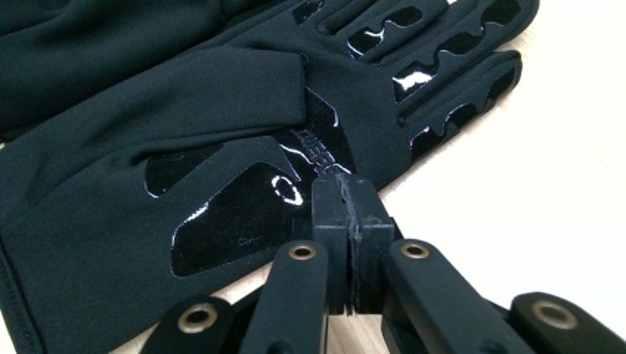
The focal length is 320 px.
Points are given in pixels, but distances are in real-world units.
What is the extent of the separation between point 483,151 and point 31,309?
0.152 m

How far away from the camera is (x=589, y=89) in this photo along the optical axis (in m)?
0.129

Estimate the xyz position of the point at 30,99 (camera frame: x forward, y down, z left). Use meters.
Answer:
(0.131, -0.032, 0.116)

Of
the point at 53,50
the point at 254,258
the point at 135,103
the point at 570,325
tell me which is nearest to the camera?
the point at 570,325

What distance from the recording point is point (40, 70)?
13.4 centimetres

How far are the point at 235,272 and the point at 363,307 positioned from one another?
1.62 inches

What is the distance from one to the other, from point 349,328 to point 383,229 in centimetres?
4.1

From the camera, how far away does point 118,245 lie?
9.9cm

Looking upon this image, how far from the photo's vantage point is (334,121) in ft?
0.365

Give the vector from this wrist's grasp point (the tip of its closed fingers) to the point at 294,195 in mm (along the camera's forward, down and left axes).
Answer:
(-12, -1, 14)

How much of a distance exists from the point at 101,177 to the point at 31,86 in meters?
0.065

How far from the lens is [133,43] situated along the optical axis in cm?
13.9

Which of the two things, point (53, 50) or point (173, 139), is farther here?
point (53, 50)

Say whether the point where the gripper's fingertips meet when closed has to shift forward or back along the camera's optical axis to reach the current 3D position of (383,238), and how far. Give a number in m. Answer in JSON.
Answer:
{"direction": "back", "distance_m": 0.044}

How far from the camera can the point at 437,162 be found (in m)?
0.104

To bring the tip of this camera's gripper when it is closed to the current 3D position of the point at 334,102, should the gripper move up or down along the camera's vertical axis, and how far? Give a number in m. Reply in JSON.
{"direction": "up", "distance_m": 0.033}

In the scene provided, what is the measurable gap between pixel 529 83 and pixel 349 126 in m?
0.078

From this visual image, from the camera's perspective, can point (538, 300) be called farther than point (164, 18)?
No

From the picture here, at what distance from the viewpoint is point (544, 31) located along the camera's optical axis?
14.0 centimetres

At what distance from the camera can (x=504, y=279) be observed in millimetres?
104

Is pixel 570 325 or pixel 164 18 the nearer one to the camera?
pixel 570 325

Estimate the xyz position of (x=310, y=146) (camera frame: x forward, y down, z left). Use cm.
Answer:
(10.7, -1.0, 0.1)

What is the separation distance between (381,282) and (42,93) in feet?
0.493

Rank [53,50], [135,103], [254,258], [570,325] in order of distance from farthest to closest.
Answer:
[53,50] > [135,103] > [254,258] > [570,325]

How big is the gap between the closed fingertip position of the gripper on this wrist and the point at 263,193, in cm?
2.7

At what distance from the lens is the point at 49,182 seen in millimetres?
109

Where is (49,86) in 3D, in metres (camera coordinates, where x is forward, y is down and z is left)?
(0.131, -0.037, 0.108)
